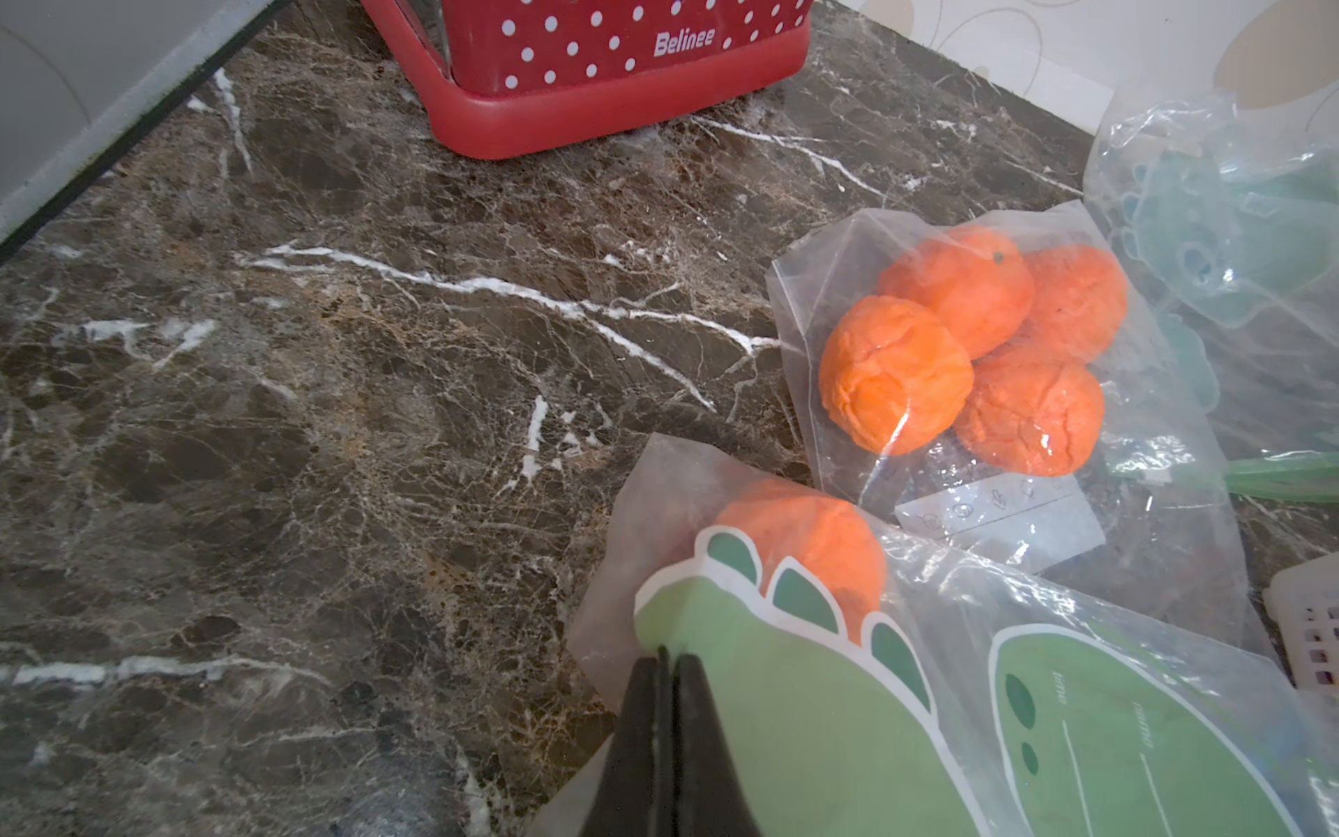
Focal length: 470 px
| the marble seen at (351, 350) to the orange seen at (895, 370) dist | 25 cm. |
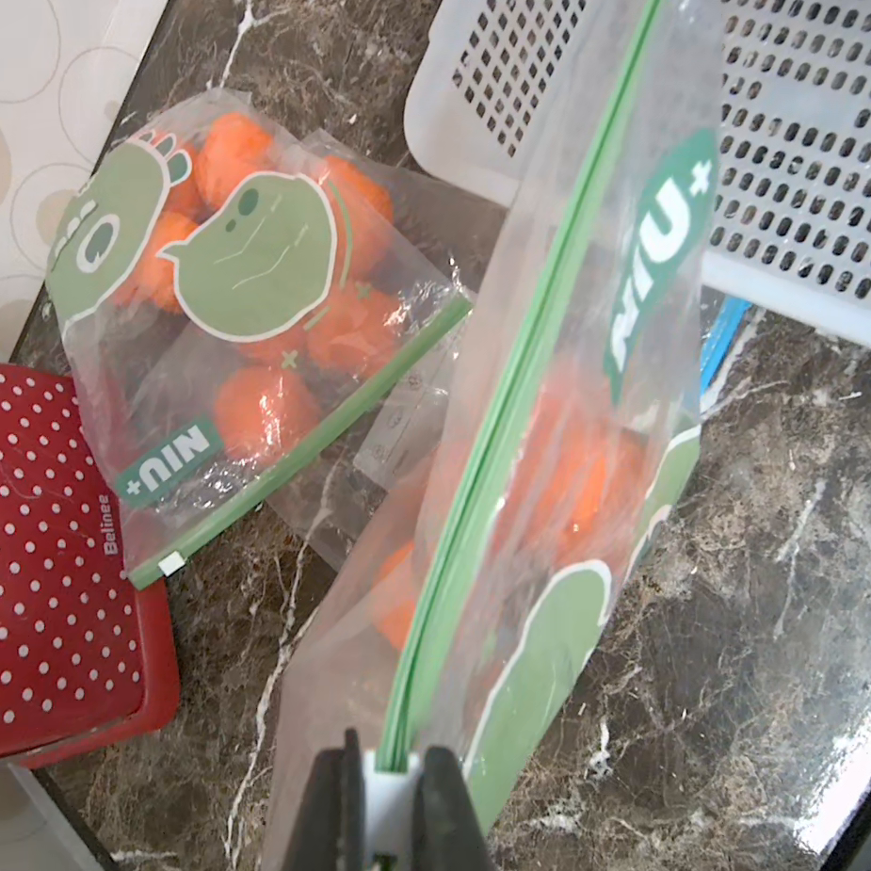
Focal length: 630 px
| the bag seen at (249, 301) to the orange seen at (267, 411) dist | 7 cm. |
